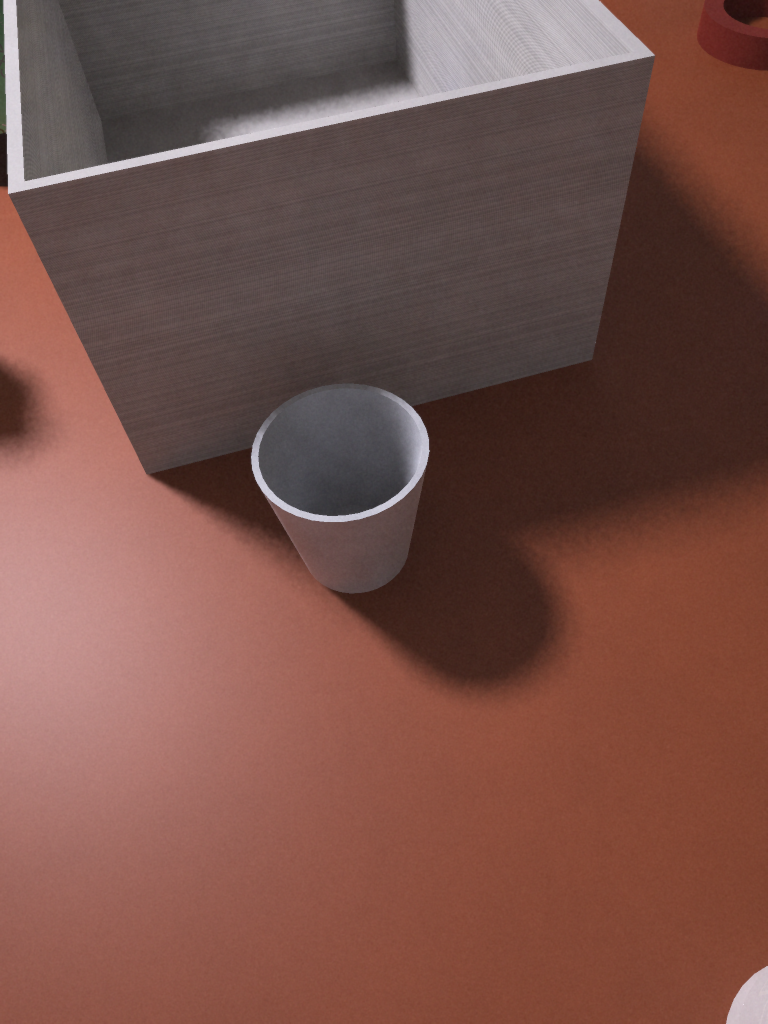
is the cup at (342, 475) further away than 80 cm from cam
(yes/no) no
Camera distance of the point at (675, 665), in cm? 35.6 cm
is the point at (511, 175) further away than 14 cm from cam
(yes/no) yes
